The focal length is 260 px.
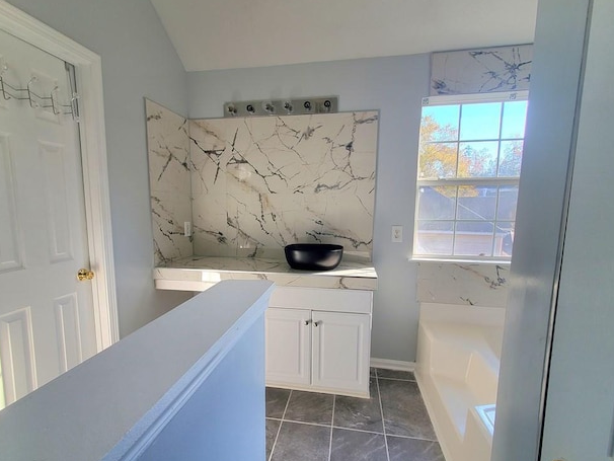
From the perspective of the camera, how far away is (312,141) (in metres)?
2.08

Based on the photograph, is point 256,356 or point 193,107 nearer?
point 256,356

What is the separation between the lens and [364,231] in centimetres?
211

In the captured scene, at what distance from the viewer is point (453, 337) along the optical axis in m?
1.88

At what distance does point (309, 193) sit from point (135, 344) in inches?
68.7

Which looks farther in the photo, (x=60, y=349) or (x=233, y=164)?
(x=233, y=164)

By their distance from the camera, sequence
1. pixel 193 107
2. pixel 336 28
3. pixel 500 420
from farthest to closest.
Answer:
1. pixel 193 107
2. pixel 336 28
3. pixel 500 420

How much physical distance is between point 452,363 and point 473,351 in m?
0.16

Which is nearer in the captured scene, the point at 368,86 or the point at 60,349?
the point at 60,349

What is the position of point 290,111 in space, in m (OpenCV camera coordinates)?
(-0.14, -0.94, 2.07)

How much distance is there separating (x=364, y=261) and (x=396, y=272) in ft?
0.88

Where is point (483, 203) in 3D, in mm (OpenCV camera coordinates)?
(1327, -207, 2016)

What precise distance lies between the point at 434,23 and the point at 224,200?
1950 millimetres

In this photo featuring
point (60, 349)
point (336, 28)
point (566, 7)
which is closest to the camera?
point (566, 7)

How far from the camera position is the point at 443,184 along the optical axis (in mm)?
2043

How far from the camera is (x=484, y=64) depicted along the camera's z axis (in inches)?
73.5

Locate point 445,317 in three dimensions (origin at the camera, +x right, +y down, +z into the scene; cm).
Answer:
(107, 68, 208)

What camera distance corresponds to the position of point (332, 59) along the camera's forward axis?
1.99 m

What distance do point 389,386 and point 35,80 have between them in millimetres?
2652

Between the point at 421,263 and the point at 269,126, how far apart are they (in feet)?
5.32

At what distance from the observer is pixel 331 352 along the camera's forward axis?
178 centimetres

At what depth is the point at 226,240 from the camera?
2.27 meters

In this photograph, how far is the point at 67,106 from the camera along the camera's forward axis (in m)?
1.25
